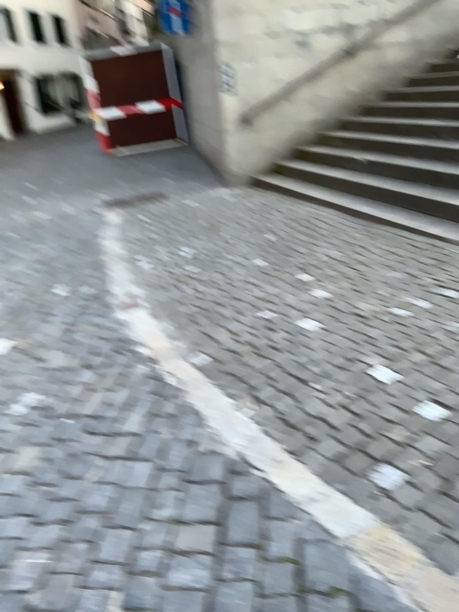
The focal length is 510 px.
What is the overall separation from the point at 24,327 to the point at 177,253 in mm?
1429

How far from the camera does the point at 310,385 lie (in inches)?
94.4

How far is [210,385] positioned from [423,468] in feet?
3.53

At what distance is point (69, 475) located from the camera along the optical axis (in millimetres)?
2061

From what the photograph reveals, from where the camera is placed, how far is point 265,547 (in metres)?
1.63

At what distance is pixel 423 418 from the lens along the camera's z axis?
212cm

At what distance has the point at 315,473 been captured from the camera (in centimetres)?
186

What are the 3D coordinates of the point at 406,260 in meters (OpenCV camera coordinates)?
(1.33, -0.29, 3.81)

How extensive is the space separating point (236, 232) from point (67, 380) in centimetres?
232

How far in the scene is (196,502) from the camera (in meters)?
1.85

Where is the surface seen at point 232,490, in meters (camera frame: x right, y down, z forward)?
(0.01, 0.70, 1.88)

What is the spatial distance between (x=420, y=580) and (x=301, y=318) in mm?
1749

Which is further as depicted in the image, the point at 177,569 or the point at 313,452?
the point at 313,452

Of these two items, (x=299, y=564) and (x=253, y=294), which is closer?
(x=299, y=564)

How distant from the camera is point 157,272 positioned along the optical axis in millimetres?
4180

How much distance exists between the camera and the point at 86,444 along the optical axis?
88.0 inches

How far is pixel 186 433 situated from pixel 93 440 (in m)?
0.42

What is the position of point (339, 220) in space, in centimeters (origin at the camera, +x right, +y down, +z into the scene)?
(104, -74, 480)

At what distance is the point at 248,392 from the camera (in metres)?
2.45

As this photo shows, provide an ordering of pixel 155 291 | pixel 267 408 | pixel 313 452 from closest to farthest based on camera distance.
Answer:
pixel 313 452, pixel 267 408, pixel 155 291

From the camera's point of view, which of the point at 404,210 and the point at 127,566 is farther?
the point at 404,210

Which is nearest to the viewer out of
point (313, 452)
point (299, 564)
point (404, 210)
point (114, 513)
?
point (299, 564)

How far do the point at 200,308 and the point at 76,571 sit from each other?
2.04 metres
